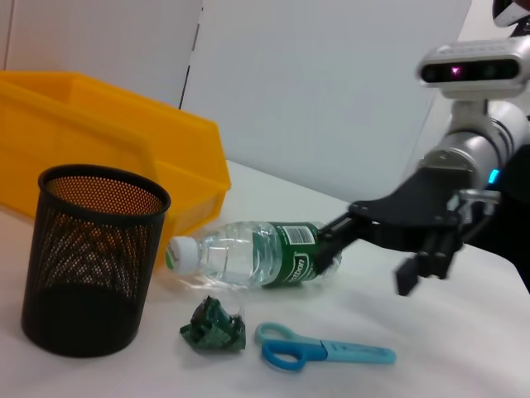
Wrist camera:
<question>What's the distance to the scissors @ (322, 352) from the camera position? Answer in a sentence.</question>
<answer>I'd estimate 396 mm.</answer>
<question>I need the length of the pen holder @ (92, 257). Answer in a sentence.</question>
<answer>I'd guess 130 mm.</answer>
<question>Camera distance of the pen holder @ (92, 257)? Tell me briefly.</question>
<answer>Approximately 308 mm.</answer>
